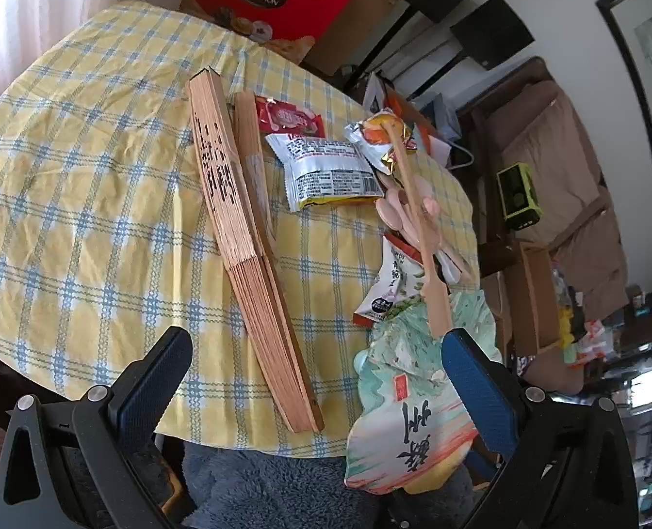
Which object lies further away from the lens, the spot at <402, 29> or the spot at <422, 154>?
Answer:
the spot at <402, 29>
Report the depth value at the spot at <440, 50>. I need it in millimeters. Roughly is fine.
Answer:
784 mm
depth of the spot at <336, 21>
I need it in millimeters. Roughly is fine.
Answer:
504 mm
